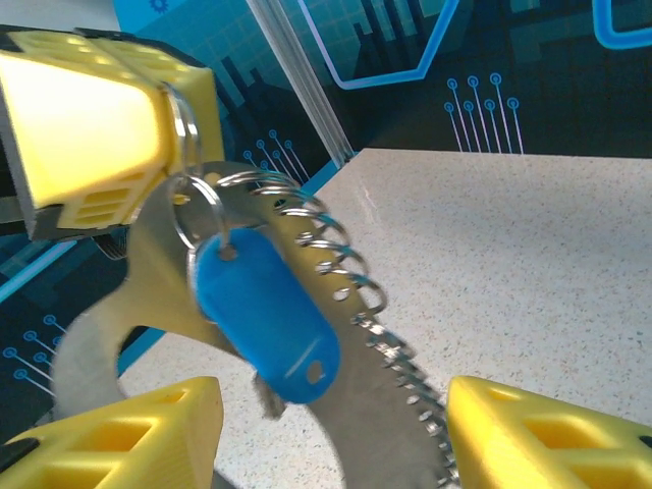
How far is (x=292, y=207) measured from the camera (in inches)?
4.04

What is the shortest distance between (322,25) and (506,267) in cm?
55.0

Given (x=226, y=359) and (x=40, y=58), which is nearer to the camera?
(x=40, y=58)

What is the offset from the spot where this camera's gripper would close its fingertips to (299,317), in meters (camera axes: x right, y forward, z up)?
(-0.009, 0.007, 0.017)

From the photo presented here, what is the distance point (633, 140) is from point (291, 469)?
1.826ft

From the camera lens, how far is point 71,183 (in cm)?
8.9

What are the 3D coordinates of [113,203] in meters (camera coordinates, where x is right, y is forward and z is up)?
(-0.055, 0.102, 0.012)

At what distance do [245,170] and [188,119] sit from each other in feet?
0.06

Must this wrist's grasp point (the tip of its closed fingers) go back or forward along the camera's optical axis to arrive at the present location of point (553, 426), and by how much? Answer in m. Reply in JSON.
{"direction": "back", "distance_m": 0.022}

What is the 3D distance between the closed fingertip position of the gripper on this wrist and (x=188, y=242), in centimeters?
5.0

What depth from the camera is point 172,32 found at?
0.69 metres

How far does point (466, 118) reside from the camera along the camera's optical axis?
0.65 metres

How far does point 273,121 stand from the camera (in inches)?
33.07

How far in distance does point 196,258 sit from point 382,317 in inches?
16.91

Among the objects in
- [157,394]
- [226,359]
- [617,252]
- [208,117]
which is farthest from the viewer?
[226,359]

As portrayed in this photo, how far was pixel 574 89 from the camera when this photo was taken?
497 millimetres

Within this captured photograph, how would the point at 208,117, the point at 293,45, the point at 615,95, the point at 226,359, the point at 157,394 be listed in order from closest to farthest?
1. the point at 157,394
2. the point at 208,117
3. the point at 615,95
4. the point at 226,359
5. the point at 293,45

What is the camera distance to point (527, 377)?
36.6 centimetres

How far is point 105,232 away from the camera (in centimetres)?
12.7

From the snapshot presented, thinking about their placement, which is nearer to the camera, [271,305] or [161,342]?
[271,305]

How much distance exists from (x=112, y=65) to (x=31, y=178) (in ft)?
0.11

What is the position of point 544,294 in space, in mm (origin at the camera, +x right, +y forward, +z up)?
(230, 420, -49)

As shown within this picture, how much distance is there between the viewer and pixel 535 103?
0.55 metres

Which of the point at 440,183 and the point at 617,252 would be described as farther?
the point at 440,183

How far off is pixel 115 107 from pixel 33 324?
738 millimetres

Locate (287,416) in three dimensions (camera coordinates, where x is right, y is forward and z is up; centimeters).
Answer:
(-4.6, 45.7, -19.3)

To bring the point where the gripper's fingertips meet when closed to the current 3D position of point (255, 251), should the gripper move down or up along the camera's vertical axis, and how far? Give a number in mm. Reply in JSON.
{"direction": "up", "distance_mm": 34}
